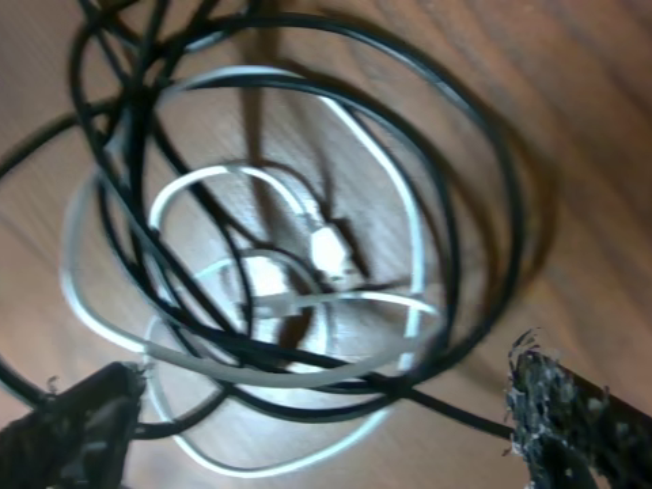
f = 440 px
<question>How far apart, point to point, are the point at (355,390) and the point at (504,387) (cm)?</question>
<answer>about 5 centimetres</answer>
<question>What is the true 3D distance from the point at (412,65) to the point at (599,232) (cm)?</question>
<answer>about 8 centimetres</answer>
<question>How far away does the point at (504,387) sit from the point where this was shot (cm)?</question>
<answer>about 16 centimetres</answer>
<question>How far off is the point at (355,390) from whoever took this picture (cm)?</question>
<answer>about 15 centimetres</answer>
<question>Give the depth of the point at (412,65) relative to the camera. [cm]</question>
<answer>about 15 centimetres</answer>
